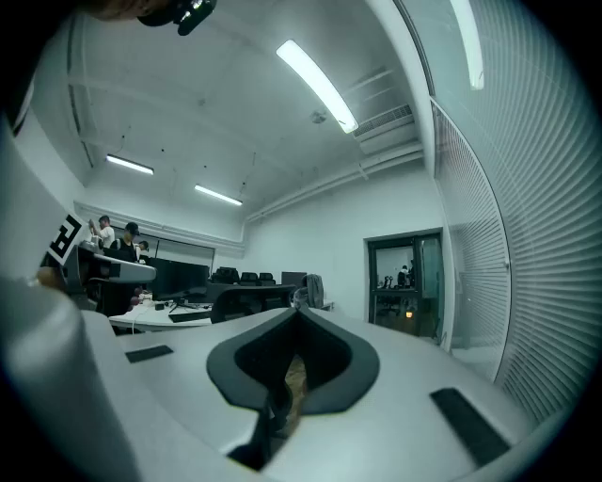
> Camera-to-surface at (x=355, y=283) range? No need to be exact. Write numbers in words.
two hundred twenty-three centimetres
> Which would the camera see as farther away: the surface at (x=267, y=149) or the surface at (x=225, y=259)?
the surface at (x=225, y=259)
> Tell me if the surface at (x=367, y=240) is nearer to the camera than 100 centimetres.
nope
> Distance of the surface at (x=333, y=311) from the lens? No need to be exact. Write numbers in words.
two hundred thirty-eight centimetres
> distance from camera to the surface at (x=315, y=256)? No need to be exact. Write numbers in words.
two hundred eighty-nine centimetres
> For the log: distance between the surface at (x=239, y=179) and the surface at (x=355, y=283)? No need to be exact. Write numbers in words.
three hundred fifty-seven centimetres
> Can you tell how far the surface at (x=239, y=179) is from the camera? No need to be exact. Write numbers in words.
three hundred thirty-two centimetres
